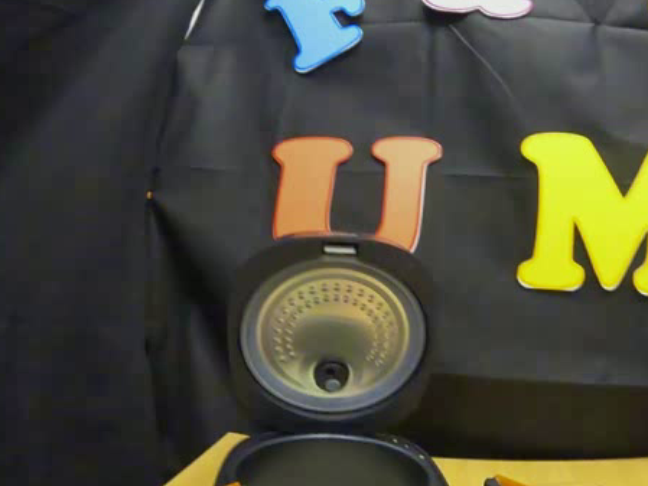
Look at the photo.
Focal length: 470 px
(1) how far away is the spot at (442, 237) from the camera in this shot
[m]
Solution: 0.747 metres
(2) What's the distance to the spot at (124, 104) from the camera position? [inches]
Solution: 35.1 inches
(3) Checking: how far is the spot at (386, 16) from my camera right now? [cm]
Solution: 84.3 centimetres
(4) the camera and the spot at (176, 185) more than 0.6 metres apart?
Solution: yes
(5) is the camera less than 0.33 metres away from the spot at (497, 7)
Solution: no
